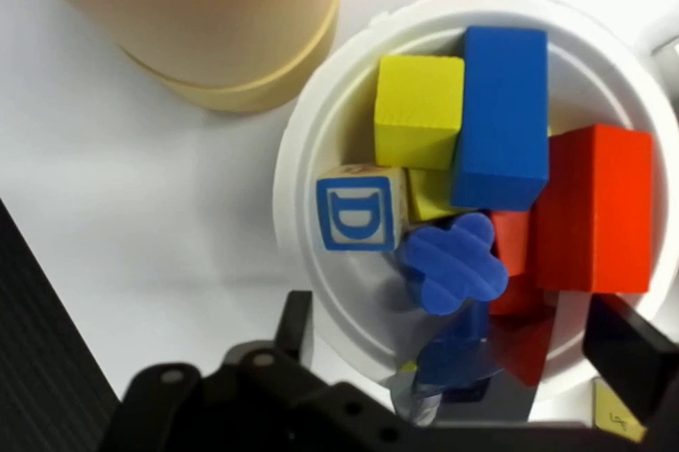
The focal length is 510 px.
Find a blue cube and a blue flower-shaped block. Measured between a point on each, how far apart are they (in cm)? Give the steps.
Blue cube: pixel (504, 114), depth ~ 17.0 cm
Blue flower-shaped block: pixel (455, 262), depth ~ 18.6 cm
Gap across the image ~ 5.1 cm
Depth gap = 18.6 - 17.0 = 1.6 cm
Straight-line distance = sqrt(gap across the image**2 + depth gap**2) = sqrt(5.1**2 + 1.6**2) = 5.3 cm
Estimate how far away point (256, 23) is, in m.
0.146
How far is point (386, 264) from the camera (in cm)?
21.3
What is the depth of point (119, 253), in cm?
24.8
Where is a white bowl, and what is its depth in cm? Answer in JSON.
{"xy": [673, 166], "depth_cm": 18.3}
